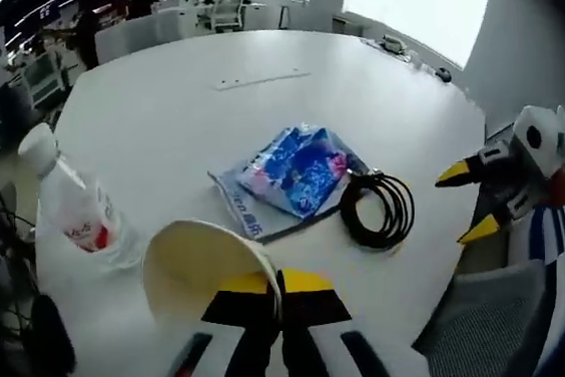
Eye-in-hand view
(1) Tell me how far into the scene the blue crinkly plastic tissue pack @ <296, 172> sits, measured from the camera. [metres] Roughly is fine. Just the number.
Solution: 0.27
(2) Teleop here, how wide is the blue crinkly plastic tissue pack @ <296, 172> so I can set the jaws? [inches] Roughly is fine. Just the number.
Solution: 4
